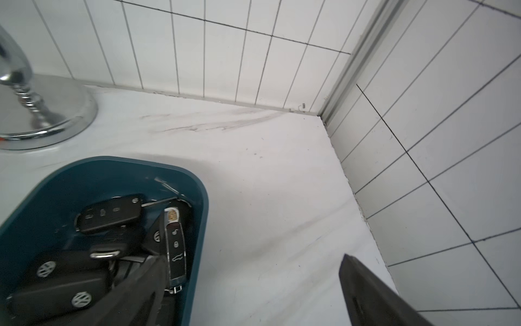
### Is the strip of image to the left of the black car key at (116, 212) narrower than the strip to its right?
yes

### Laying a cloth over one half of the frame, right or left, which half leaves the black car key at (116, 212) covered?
left

